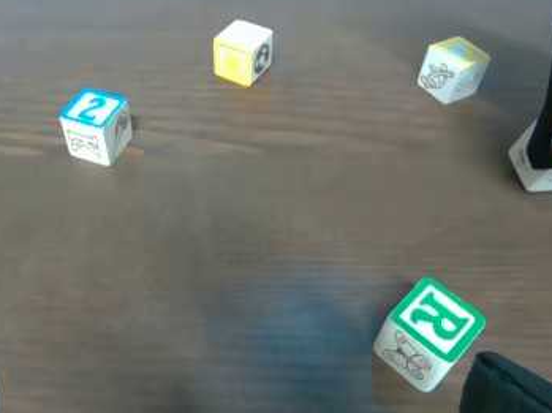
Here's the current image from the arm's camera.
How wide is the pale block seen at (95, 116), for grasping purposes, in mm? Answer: 43 millimetres
